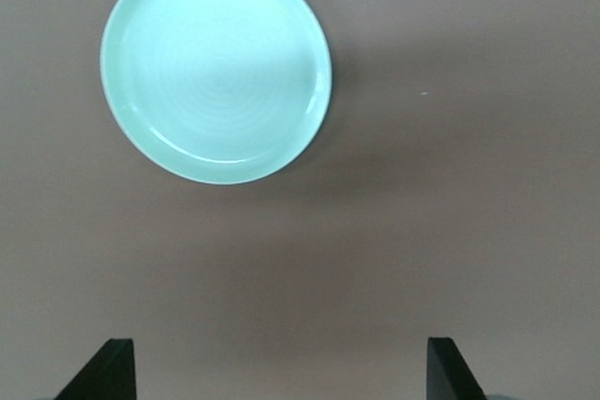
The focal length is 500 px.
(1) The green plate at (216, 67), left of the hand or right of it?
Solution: Left, judging by the image.
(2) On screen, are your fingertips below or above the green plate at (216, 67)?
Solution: In the photo, the fingertips are below the green plate at (216, 67).
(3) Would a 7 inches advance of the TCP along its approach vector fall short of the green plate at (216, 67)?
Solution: Yes.
